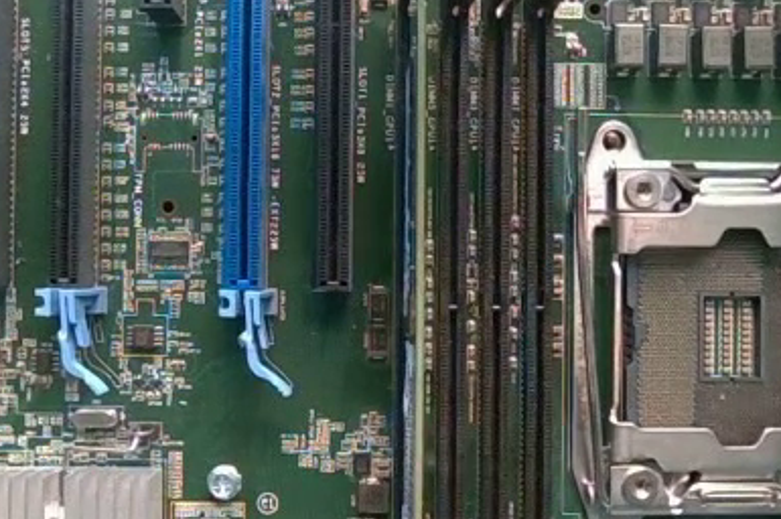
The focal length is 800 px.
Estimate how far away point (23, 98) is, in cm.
19.3
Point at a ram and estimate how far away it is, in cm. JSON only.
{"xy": [408, 286], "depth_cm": 19.0}
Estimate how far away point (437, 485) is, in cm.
19.0
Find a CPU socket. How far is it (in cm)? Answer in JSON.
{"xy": [733, 313], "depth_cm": 19.3}
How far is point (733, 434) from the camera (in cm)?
19.2
